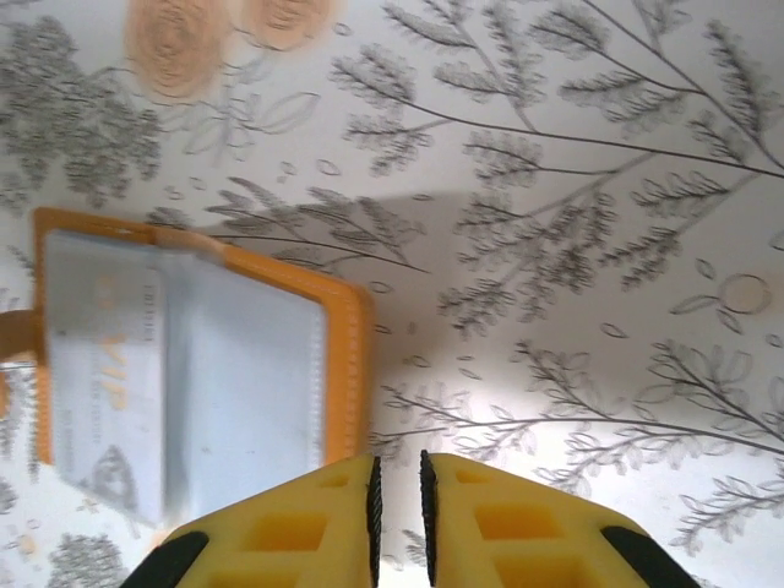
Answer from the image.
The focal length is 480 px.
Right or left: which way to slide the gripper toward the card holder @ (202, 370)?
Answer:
Left
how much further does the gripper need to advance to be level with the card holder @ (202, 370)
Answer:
~5.3 cm
